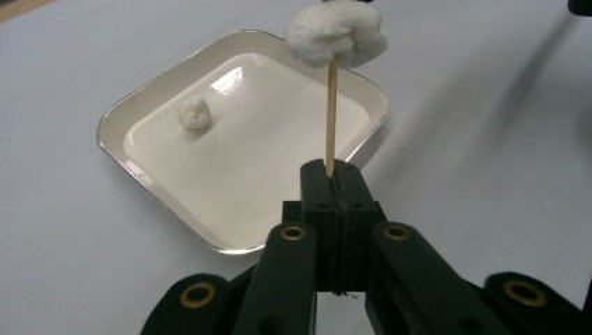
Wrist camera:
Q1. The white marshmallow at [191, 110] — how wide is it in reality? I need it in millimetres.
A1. Looks like 21 millimetres.

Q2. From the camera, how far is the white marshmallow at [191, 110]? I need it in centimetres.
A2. About 19.8 centimetres from the camera.

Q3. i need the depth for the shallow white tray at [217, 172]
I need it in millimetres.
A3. Looks like 192 millimetres.

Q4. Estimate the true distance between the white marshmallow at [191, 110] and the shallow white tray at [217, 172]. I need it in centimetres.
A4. About 4.4 centimetres apart.

